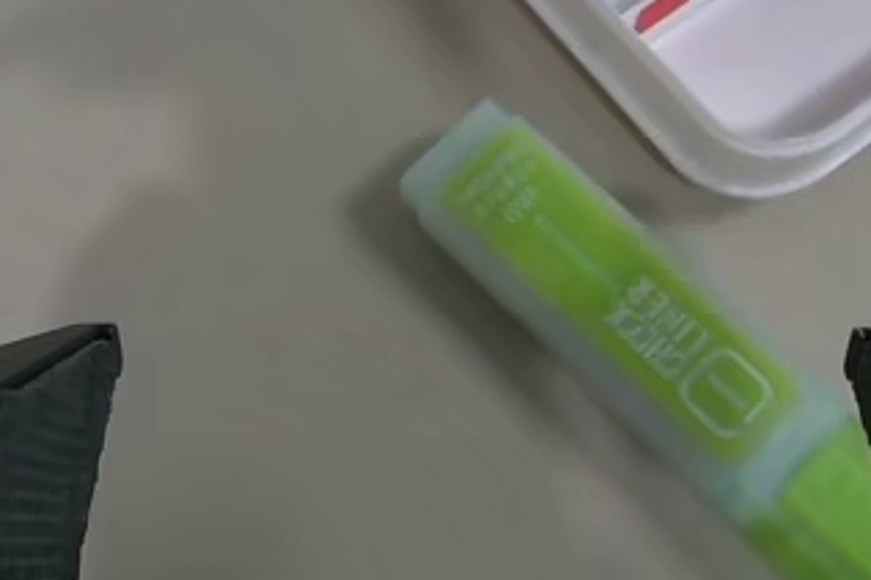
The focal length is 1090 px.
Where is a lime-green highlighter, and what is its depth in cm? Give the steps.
Location: (765, 446)
Edge pixels: (650, 447), (757, 336)
Apparent span = sqrt((757 - 650)**2 + (447 - 336)**2) = 154 px
Physical span ~ 2.3 cm
Depth = focal length * physical span / apparent span = 1090 * 2.3 / 154 = 16.3 cm
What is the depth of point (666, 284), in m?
0.166
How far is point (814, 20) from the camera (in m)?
0.196
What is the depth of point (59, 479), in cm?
8.6
